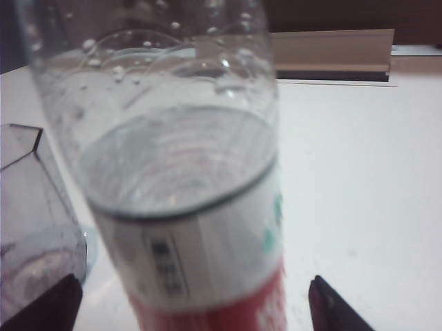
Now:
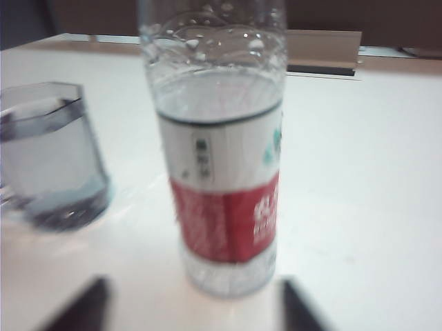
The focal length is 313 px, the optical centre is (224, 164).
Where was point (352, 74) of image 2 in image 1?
[386, 79]
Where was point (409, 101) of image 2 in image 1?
out of view
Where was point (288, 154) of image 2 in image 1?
[315, 191]
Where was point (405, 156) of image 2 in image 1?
out of view
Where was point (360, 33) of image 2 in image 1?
[391, 31]
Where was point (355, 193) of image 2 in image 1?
[411, 252]
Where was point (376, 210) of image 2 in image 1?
out of view
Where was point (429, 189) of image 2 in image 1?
out of view
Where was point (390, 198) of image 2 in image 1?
out of view
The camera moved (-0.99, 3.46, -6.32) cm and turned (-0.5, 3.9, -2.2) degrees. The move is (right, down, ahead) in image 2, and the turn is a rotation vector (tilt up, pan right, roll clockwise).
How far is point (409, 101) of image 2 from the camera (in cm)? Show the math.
In image 1: out of view, so can't triangulate
Estimated depth ≈ 44.2 cm
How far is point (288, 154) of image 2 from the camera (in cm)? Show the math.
In image 1: (315, 191)
Lens distortion: small
With the camera's turn undone = (315, 191) rotated by (0.5, -3.9, 2.2) degrees = (291, 191)
Disparity in y = 191 - 154 = 37 px
Pixels from centre = 191 - 164 = 27 px
Depth = (focal length · move down - pixels from centre · move ahead) / disparity = (313 · 3.46 - 27 · (-6.32)) / 37 = (1082.98 - (-170.64)) / 37 = 1253.62 / 37 = 33.9 cm
